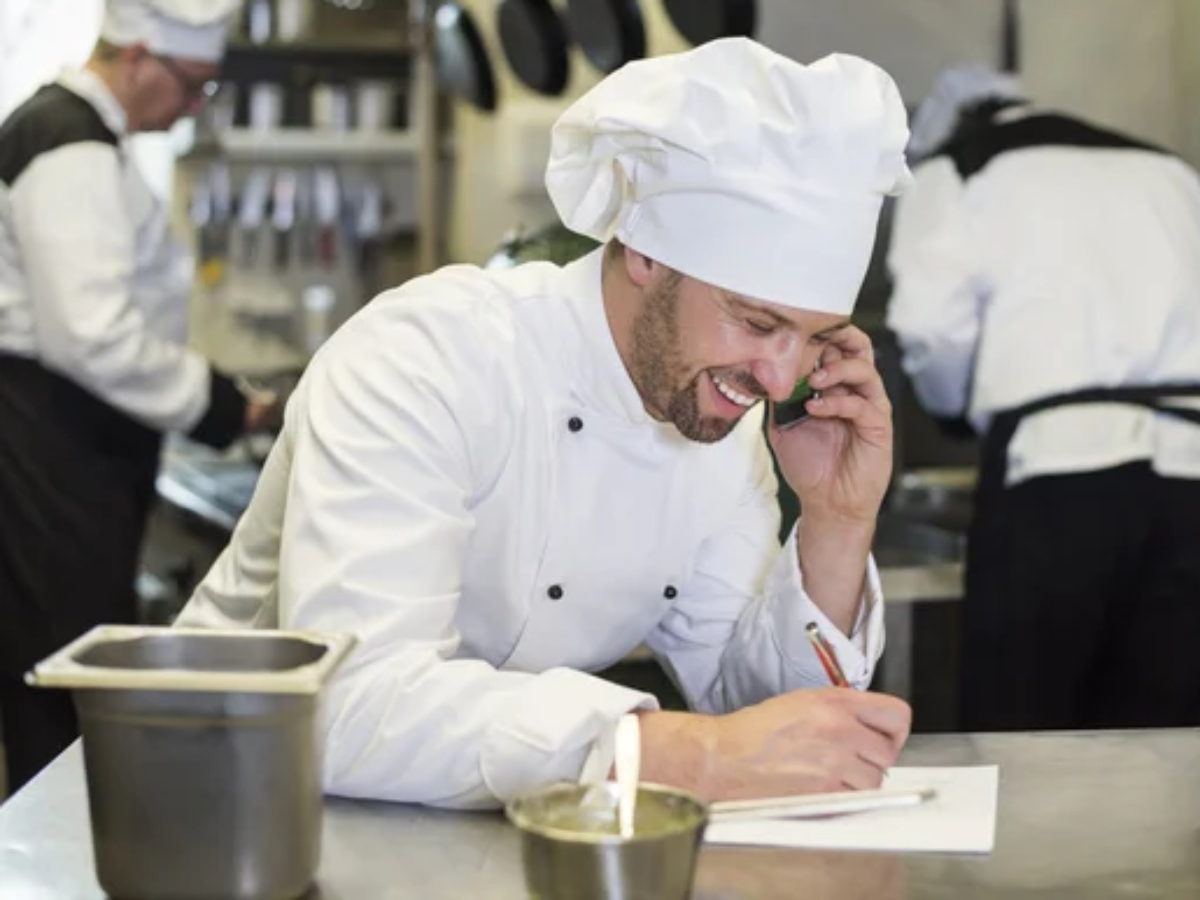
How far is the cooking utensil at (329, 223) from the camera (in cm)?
617.6
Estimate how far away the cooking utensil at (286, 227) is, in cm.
611.9
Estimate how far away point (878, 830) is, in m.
1.452
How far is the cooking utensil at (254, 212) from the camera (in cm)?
607.8
